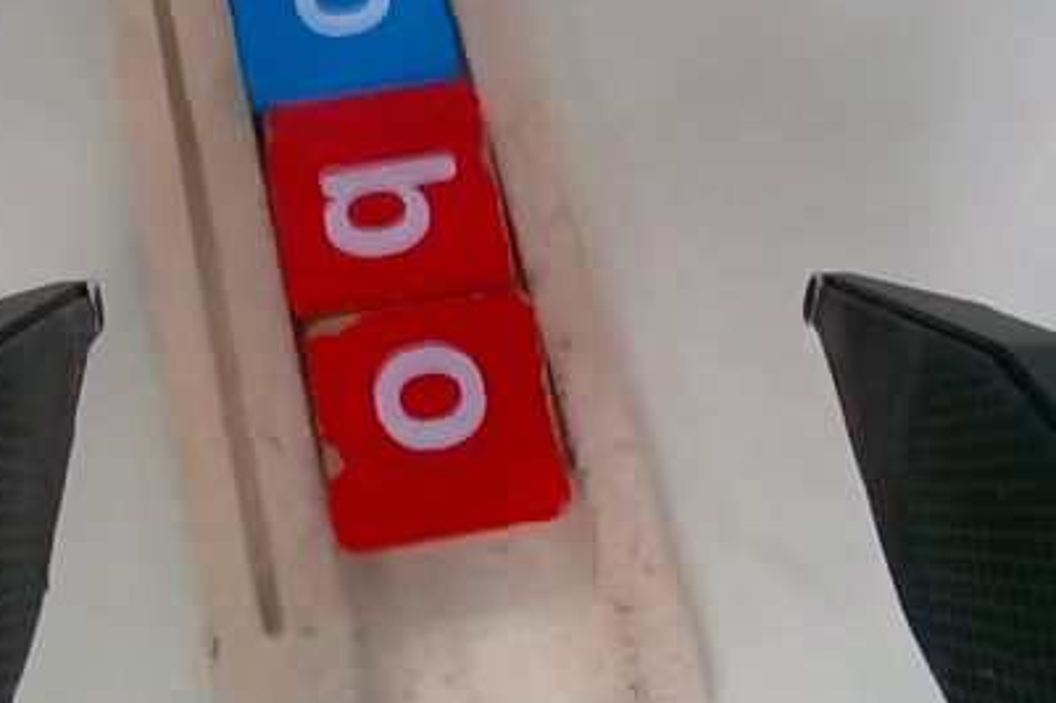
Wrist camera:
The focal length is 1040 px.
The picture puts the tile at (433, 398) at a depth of 0.13 metres.
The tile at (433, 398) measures 0.03 metres across.
